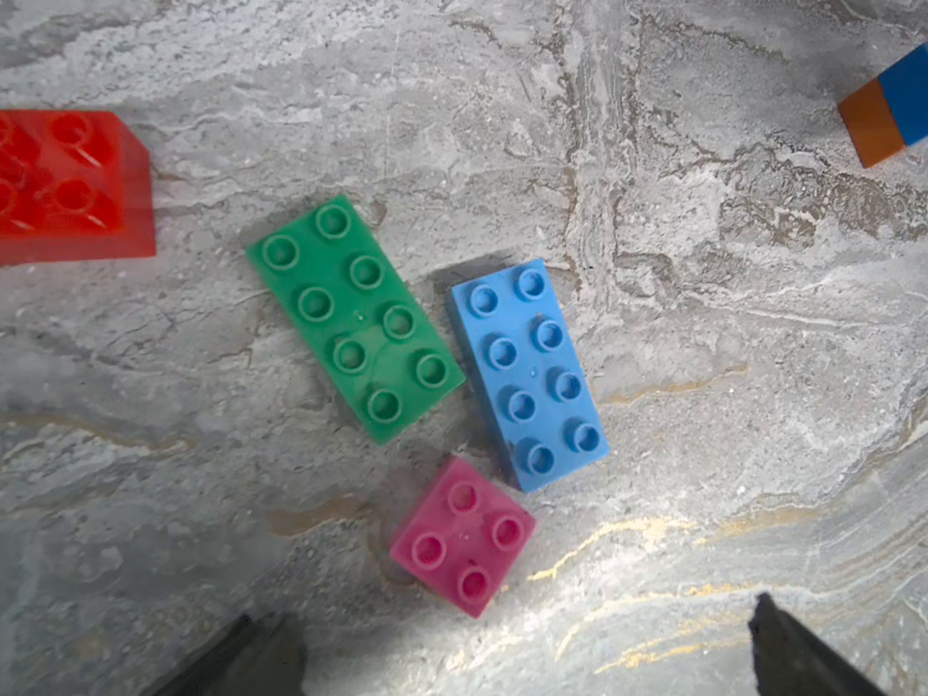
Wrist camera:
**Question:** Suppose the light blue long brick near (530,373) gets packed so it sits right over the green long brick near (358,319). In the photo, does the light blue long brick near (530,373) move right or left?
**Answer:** left

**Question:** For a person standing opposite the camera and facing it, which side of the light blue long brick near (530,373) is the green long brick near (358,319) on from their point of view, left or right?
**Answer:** right

